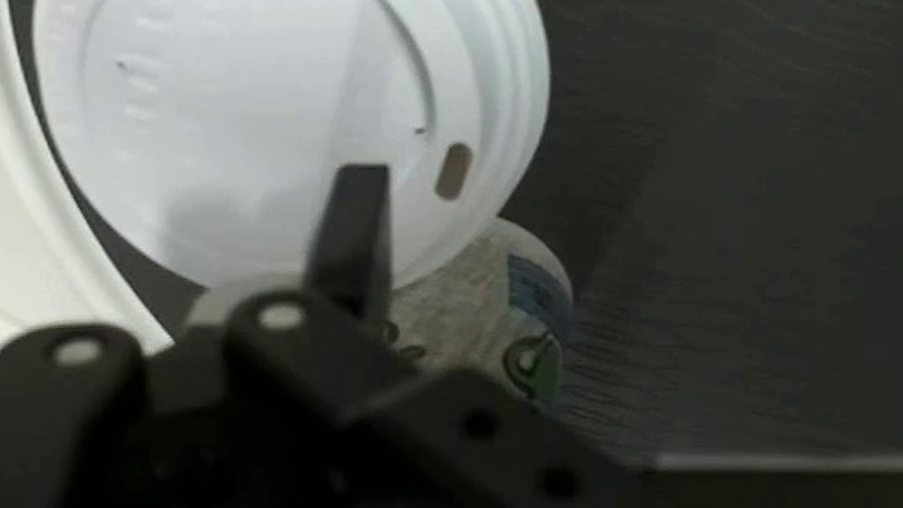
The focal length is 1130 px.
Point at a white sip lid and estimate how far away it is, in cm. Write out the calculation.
Position in the image: (289, 30)
Opposite edges: (34, 50), (544, 37)
Size in the image = √((544 − 34)² + (50 − 37)²) = 510 px
Actual size ≈ 8.6 cm
Depth = focal length × actual size / size in the image = 1130 × 8.6 / 510 = 19.1 cm
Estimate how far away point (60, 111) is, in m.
0.192
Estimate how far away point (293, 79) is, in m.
0.182
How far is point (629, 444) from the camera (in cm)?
39.7
